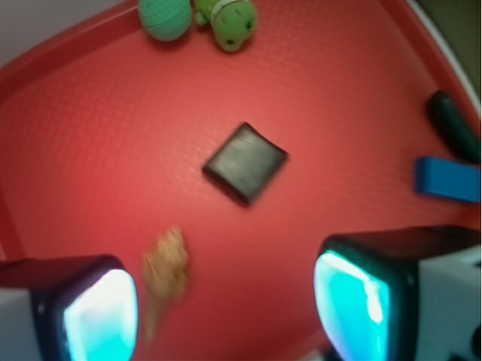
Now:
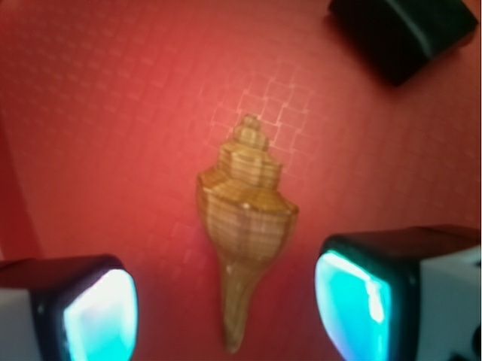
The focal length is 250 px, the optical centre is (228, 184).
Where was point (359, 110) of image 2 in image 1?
[210, 209]
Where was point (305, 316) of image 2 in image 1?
[185, 323]
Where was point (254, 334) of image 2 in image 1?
[157, 335]
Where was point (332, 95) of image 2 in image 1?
[195, 202]
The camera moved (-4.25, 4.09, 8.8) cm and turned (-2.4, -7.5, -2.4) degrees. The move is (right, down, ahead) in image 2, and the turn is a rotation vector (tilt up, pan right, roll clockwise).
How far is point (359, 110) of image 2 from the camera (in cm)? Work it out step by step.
In image 1: (210, 209)
Lens distortion: small
Without the rotation = (210, 209) rotated by (2.4, 7.5, 2.4) degrees = (242, 198)
Shift in x = 242 − 359 = -117 px
Pixels from centre = 242 − 228 = 14 px
Depth = (focal length × move right − pixels from centre × move ahead) ÷ shift = (250 × (-4.25) − 14 × 8.8) ÷ (-117) = (-1062.5 − 123.2) ÷ (-117) = -1185.7 ÷ (-117) = 10.1 cm
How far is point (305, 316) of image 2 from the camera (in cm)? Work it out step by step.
In image 1: (185, 323)
Lens distortion: small
Without the rotation = (185, 323) rotated by (2.4, 7.5, 2.4) degrees = (213, 306)
Shift in x = 213 − 305 = -92 px
Pixels from centre = 213 − 228 = -15 px
Depth = (focal length × move right − pixels from centre × move ahead) ÷ shift = (250 × (-4.25) − (-15) × 8.8) ÷ (-92) = (-1062.5 − (-132)) ÷ (-92) = -930.5 ÷ (-92) = 10.1 cm
